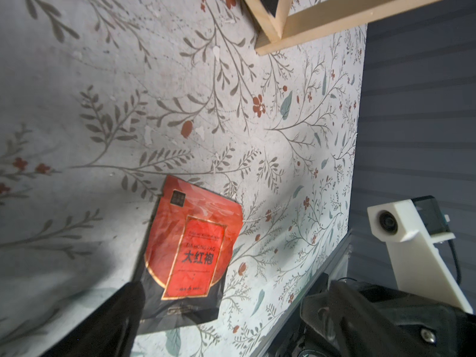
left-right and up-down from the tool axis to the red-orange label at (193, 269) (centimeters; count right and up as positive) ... [-3, -3]
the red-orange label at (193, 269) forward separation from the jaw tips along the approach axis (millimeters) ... 35
